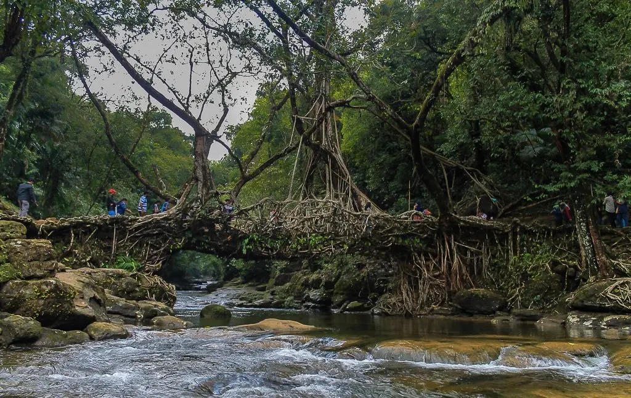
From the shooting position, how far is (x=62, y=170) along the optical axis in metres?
23.9

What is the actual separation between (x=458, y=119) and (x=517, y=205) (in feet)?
13.0

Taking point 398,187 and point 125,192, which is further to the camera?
point 125,192

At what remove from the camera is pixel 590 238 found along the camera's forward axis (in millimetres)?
13336

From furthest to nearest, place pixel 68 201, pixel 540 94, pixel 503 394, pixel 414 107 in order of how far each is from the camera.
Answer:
pixel 68 201 > pixel 414 107 > pixel 540 94 > pixel 503 394

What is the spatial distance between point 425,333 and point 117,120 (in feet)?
63.5

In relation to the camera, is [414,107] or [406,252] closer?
[406,252]

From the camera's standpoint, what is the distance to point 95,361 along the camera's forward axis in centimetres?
697

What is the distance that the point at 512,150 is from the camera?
17469 millimetres

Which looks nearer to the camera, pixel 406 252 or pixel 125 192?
pixel 406 252

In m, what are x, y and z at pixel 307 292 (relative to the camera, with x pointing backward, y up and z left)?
(-23.28, -4.51, 0.40)

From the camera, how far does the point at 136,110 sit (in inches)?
888

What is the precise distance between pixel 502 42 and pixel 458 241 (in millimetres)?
6524

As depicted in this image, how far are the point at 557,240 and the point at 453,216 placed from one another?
10.7 ft

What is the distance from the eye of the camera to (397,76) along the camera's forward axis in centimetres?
2017

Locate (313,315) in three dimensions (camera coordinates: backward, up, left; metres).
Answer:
(-18.16, -4.35, 0.06)

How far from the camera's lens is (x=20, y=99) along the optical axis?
16.7 metres

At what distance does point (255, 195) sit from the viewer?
28.2 m

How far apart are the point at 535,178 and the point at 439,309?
611cm

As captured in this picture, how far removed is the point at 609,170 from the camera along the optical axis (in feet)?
42.5

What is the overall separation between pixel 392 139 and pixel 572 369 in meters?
16.4

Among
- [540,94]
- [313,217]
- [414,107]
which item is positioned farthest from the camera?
[414,107]

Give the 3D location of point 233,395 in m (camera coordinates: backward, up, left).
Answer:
(-5.48, -2.22, 0.92)
